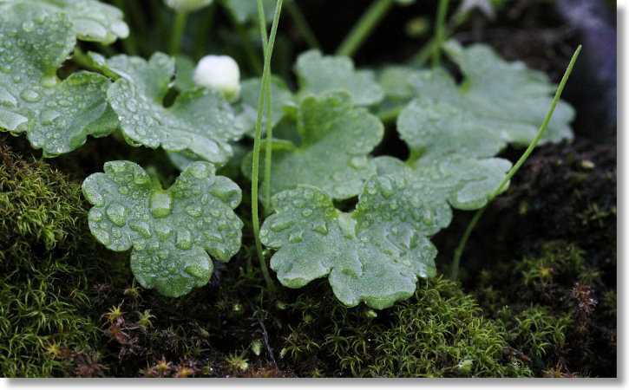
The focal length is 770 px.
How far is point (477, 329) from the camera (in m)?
0.103
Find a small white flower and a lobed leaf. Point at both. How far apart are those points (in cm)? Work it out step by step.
Small white flower: pixel (219, 75), depth ≈ 12.3 cm
Lobed leaf: pixel (356, 241), depth ≈ 10.5 cm
Difference across the image ≈ 3.3 cm
Depth difference = 12.3 − 10.5 = 1.8 cm
Straight-line distance = √(difference across the image² + depth difference²) = √(3.3² + 1.8²) = 3.8 cm
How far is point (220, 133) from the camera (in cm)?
11.5
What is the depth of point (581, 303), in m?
0.110
